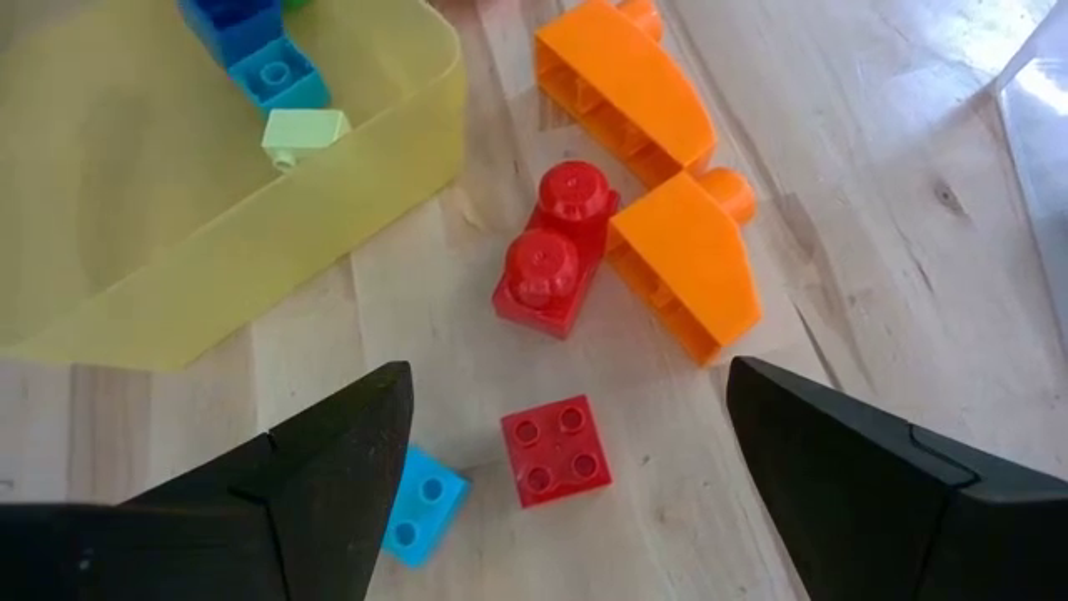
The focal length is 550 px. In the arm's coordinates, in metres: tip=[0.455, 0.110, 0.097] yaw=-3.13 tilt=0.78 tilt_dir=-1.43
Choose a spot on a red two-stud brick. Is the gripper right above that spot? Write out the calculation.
Red two-stud brick: pixel (549, 256)
Where the gripper would land: (592, 449)
Gap right in the image ≈ -0.012 m
Gap up in the image ≈ 0.065 m
Image right, in the arm's axes = (cos(yaw), sin(yaw)) = (cos(-3.13), sin(-3.13)) = (-1.000, -0.012)
Image up, in the arm's axes = (-sin(yaw), cos(yaw)) = (0.012, -1.000)
Move = gap right × image right + gap up × image up = -0.012 × (-1.000, -0.012) + 0.065 × (0.012, -1.000) = (0.013, -0.065) m
New position = tip + move = (0.455, 0.110) + (0.013, -0.065) = (0.468, 0.045) m
Length of the move = √(0.013² + (-0.065)²) = 0.066 m
Lined up (within 0.02 m)? 0.066 ≥ 0.02, so no
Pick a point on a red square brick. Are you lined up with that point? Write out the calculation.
Red square brick: pixel (554, 451)
Where the gripper would land: (592, 449)
Gap right in the image ≈ -0.013 m
Gap up in the image ≈ 0.000 m
Image right, in the arm's axes = (cos(yaw), sin(yaw)) = (cos(-3.13), sin(-3.13)) = (-1.000, -0.012)
Image up, in the arm's axes = (-sin(yaw), cos(yaw)) = (0.012, -1.000)
Move = gap right × image right + gap up × image up = -0.013 × (-1.000, -0.012) + 0.000 × (0.012, -1.000) = (0.013, 0.000) m
New position = tip + move = (0.455, 0.110) + (0.013, 0.000) = (0.468, 0.110) m
Length of the move = √(0.013² + 0.000²) = 0.013 m
Lined up (within 0.02 m)? 0.013 < 0.02, so yes
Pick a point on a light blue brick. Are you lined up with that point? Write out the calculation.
Light blue brick: pixel (426, 505)
Where the gripper would land: (592, 449)
Gap right in the image ≈ -0.056 m
Gap up in the image ≈ -0.017 m
Image right, in the arm's axes = (cos(yaw), sin(yaw)) = (cos(-3.13), sin(-3.13)) = (-1.000, -0.012)
Image up, in the arm's axes = (-sin(yaw), cos(yaw)) = (0.012, -1.000)
Move = gap right × image right + gap up × image up = -0.056 × (-1.000, -0.012) + (-0.017) × (0.012, -1.000) = (0.056, 0.018) m
New position = tip + move = (0.455, 0.110) + (0.056, 0.018) = (0.511, 0.128) m
Length of the move = √(0.056² + 0.018²) = 0.059 m
Lined up (within 0.02 m)? 0.059 ≥ 0.02, so no
